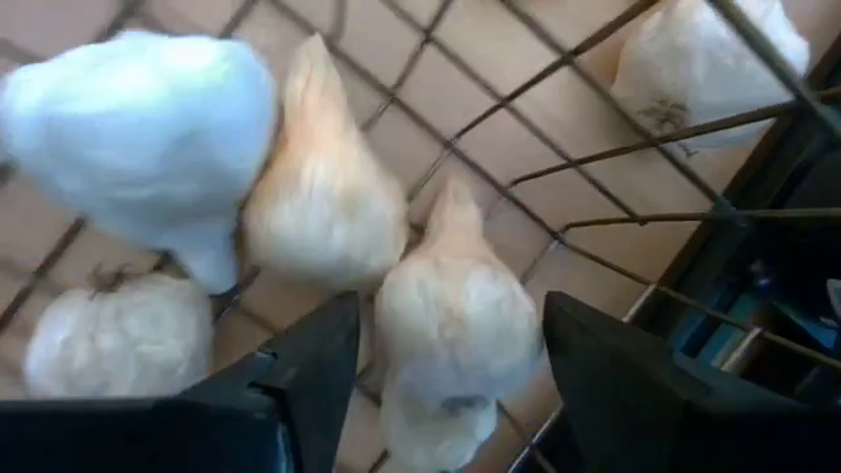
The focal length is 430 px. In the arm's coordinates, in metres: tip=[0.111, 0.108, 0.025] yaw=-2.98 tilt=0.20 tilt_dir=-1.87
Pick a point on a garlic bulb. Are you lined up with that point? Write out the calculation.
Garlic bulb: at (452, 327)
Going straight down, the gripper lands at: (463, 309)
Gap right in the picture ≈ -0.006 m
Gap up in the picture ≈ 0.002 m
Picture right, in the arm's axes = (cos(yaw), sin(yaw)) = (cos(-2.98), sin(-2.98)) = (-0.987, -0.161)
Picture up, in the arm's axes = (-sin(yaw), cos(yaw)) = (0.161, -0.987)
Move = gap right × picture right + gap up × picture up = -0.006 × (-0.987, -0.161) + 0.002 × (0.161, -0.987) = (0.006, -0.001) m
New position = tip + move = (0.111, 0.108) + (0.006, -0.001) = (0.117, 0.107) m
Distance to move = √(0.006² + (-0.001)²) = 0.006 m
Lined up (within 0.02 m)? 0.006 < 0.02, so yes
